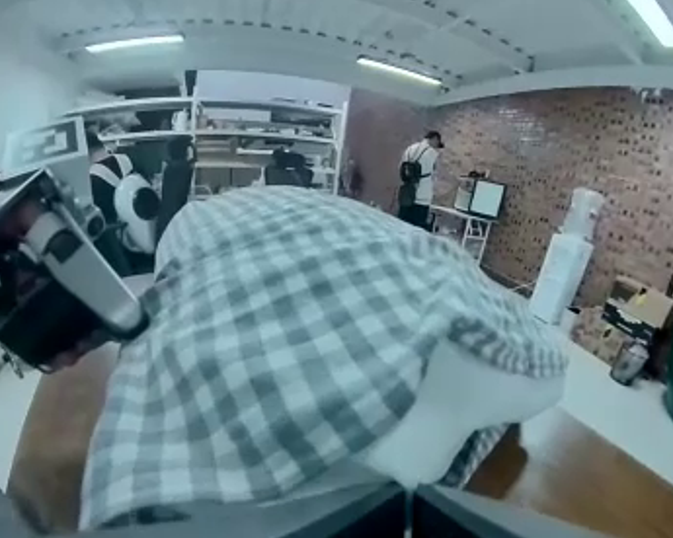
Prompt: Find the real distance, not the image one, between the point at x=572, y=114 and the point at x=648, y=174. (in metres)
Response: approx. 1.2 metres

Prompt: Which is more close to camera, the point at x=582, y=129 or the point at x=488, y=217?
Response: the point at x=582, y=129

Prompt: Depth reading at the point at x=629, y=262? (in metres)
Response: approx. 1.9 metres

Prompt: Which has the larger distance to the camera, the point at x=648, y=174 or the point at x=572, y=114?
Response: the point at x=572, y=114

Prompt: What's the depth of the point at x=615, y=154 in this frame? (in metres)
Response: approx. 2.0 metres

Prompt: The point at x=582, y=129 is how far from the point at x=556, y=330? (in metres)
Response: approx. 2.2 metres

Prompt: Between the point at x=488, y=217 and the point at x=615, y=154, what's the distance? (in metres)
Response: approx. 1.6 metres

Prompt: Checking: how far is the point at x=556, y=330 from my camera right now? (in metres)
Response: approx. 2.1 metres

